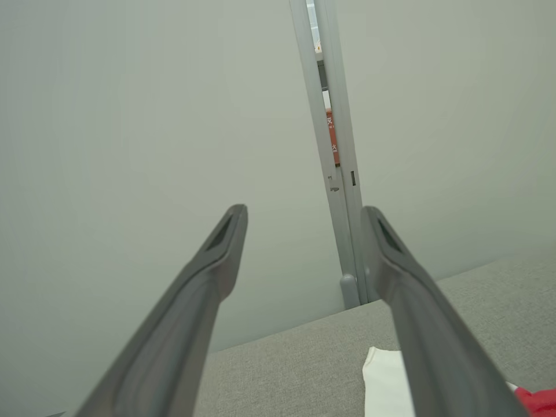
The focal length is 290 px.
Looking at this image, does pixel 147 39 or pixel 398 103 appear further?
pixel 398 103

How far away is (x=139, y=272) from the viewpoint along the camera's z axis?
646mm

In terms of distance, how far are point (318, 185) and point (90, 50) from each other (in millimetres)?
509

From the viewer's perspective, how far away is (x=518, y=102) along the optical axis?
62.7 cm

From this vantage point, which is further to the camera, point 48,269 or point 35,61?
point 48,269

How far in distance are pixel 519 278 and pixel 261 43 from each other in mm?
592

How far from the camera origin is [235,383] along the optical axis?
0.354m

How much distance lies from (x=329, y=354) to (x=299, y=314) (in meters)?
0.386

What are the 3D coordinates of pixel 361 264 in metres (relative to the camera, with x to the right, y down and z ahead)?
(0.212, 0.143, 0.710)

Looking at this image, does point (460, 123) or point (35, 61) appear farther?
point (460, 123)

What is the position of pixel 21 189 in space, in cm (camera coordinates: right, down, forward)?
(-50.6, -3.7, 56.1)

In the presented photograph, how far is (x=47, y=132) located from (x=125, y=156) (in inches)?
5.73

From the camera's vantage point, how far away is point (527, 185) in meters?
0.701

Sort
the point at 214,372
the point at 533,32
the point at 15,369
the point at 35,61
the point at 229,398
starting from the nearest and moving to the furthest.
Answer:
the point at 229,398 < the point at 214,372 < the point at 35,61 < the point at 533,32 < the point at 15,369

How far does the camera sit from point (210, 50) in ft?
1.728

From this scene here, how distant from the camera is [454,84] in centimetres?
59.6

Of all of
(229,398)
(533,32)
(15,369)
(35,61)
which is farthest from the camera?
(15,369)

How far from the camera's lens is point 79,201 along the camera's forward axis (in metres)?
0.582

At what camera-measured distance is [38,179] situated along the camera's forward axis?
0.559 m

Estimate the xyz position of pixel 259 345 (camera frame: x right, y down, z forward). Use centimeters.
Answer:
(-2.6, 19.6, 40.9)

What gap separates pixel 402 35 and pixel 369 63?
0.090 m

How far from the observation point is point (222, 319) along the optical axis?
0.709 m

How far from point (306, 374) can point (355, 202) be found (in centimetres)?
41.0
